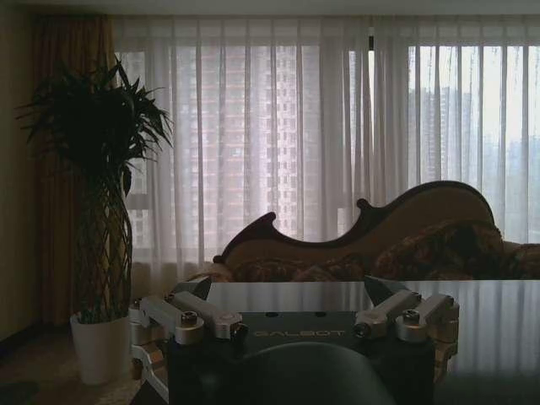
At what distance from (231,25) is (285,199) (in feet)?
4.503

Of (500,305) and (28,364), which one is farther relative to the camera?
(28,364)

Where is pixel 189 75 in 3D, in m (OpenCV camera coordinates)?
(-0.615, -0.994, 2.500)

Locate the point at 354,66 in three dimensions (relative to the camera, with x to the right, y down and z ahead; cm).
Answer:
(64.2, -108.0, 253.5)

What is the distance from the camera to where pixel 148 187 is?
2.552 meters

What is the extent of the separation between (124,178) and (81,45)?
1142 millimetres

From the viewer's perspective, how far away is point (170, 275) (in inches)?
100.77

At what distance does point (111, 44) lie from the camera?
2.384 metres

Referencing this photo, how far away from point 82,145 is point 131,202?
0.860 metres

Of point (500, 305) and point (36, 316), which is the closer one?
point (500, 305)

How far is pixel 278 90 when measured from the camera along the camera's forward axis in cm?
251.4

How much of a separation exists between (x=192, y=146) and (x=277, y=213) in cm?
81.8

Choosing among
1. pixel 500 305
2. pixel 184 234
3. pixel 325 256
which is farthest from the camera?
pixel 184 234

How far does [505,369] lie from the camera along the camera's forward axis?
1.158 feet

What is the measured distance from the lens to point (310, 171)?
253.9 cm

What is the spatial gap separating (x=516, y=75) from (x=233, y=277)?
2.653m

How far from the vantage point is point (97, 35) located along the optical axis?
233.9cm

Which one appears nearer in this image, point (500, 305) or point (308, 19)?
point (500, 305)

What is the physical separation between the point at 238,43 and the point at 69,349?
7.943 ft

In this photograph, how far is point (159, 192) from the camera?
100.00 inches

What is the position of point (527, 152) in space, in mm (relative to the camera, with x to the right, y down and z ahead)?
(2003, -429, 2569)

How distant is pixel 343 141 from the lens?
253.9 cm

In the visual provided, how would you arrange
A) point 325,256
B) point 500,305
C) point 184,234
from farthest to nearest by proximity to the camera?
point 184,234 > point 325,256 > point 500,305
